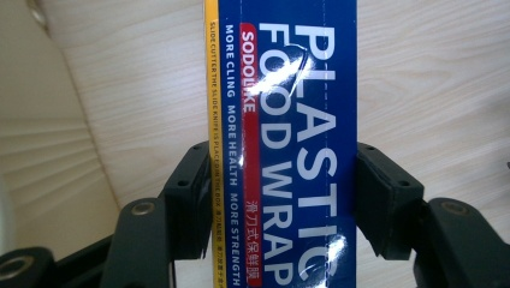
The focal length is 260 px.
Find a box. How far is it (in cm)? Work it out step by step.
Location: (280, 43)
Endpoints: (209, 144), (355, 144)
Size in the image = 355 − 209 = 146 px
Physical size ≈ 5.0 cm
Distance = focal length × physical size ÷ size in the image = 260 × 5.0 ÷ 146 = 8.9 cm
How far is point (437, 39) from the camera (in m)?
0.276
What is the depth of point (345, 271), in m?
0.091
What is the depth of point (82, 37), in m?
0.221
